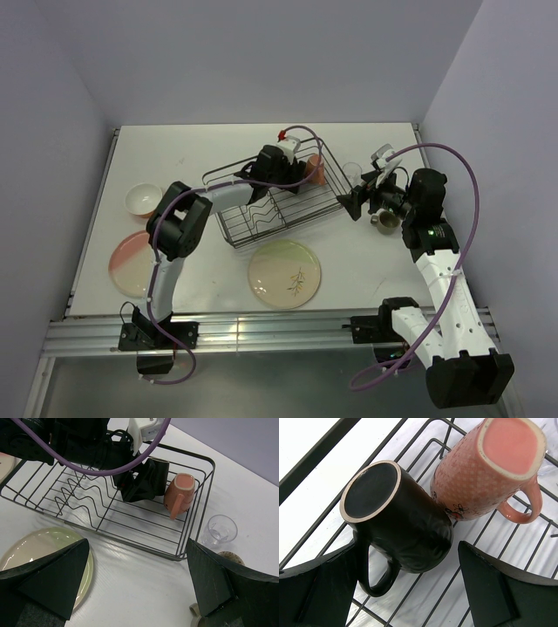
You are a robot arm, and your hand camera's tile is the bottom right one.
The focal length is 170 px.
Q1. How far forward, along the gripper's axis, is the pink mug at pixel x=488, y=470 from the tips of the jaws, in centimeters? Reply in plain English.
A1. The axial distance from the jaws to the pink mug at pixel x=488, y=470 is 0.9 cm.

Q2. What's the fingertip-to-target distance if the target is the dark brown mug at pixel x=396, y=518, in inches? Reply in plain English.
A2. Distance from the claw tips to the dark brown mug at pixel x=396, y=518 is estimated at 2.0 in.

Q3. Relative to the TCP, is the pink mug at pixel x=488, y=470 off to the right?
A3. Yes.

